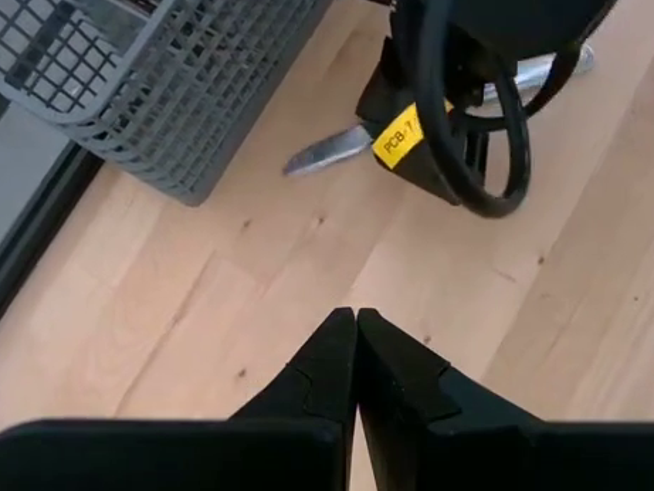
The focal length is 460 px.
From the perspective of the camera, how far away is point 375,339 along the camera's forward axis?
8.9 cm

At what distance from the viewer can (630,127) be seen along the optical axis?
292 mm

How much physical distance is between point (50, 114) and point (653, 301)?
0.33m

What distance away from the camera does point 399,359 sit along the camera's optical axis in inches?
3.08

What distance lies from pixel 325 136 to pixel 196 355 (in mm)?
171

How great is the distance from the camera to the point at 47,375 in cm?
30.7

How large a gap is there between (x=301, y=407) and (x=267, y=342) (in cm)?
23.7

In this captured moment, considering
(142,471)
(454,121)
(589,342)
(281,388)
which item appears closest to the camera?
(142,471)

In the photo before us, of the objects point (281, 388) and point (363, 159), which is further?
point (363, 159)

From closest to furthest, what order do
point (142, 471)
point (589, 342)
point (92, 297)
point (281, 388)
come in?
point (142, 471), point (281, 388), point (589, 342), point (92, 297)

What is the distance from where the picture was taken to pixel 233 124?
306mm

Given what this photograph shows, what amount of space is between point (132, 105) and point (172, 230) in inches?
4.50

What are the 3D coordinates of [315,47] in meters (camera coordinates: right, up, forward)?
(-0.008, 0.145, 0.337)

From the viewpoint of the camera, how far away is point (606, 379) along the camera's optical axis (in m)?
0.26

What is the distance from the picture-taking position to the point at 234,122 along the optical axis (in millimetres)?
304

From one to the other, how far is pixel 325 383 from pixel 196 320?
25.1 centimetres

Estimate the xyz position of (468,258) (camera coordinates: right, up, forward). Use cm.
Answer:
(8.8, -0.8, 28.7)

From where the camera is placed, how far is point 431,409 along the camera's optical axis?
0.06m

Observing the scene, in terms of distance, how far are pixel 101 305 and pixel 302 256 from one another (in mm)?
146

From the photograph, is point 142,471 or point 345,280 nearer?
point 142,471

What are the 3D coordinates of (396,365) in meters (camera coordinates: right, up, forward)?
(0.012, -0.020, 0.077)

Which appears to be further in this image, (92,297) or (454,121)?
(92,297)

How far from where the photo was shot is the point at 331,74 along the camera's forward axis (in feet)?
1.08
